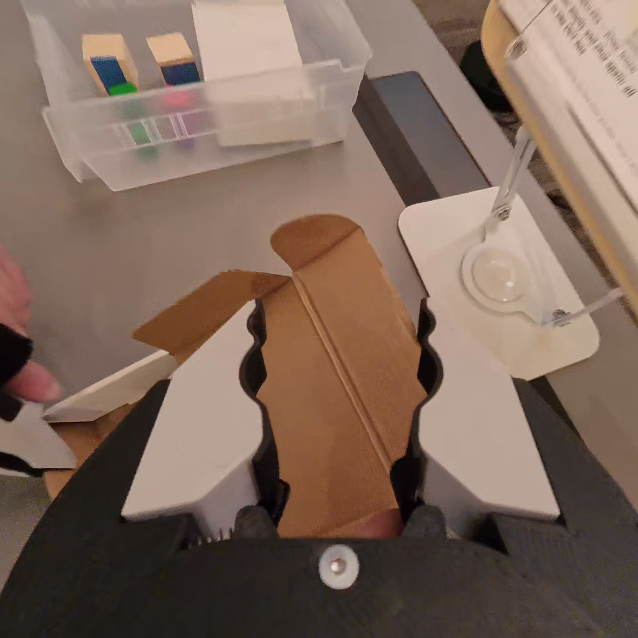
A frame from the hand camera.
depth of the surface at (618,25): 20 centimetres
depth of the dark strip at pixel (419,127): 44 centimetres
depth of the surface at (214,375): 9 centimetres
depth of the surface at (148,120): 31 centimetres
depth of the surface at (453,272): 36 centimetres
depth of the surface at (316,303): 21 centimetres
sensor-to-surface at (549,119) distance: 21 centimetres
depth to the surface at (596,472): 6 centimetres
